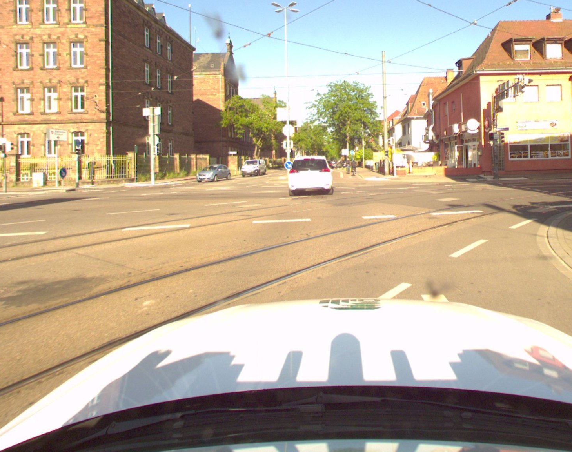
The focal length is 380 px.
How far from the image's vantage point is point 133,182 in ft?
116

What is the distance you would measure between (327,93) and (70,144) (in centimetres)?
4452

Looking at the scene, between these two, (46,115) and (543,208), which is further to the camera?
(46,115)

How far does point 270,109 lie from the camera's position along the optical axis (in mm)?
69878

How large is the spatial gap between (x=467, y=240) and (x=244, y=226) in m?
4.85

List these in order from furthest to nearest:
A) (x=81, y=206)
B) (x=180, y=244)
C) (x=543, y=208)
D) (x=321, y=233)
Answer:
(x=81, y=206) > (x=543, y=208) > (x=321, y=233) > (x=180, y=244)

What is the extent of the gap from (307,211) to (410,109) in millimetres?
49442

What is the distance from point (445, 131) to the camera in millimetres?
34145

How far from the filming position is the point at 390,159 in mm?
34960

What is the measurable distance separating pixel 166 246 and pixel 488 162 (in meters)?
24.7

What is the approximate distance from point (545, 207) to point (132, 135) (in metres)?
36.9

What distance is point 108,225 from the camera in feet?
32.6

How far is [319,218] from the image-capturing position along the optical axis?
9.68 meters

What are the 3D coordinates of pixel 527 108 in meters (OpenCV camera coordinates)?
(17.24, -8.05, 23.98)

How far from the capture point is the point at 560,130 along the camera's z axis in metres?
23.9

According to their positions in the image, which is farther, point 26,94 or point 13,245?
point 26,94

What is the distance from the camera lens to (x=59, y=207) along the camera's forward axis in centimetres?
1498

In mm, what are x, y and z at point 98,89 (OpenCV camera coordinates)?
(-15728, -11609, 33762)

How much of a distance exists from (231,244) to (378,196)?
840cm

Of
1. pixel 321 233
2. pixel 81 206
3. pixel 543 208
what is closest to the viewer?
pixel 321 233

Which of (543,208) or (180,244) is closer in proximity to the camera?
(180,244)

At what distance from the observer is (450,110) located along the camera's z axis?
32.1m

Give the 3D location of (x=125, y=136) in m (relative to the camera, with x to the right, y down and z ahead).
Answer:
(-14.71, -8.48, 37.38)
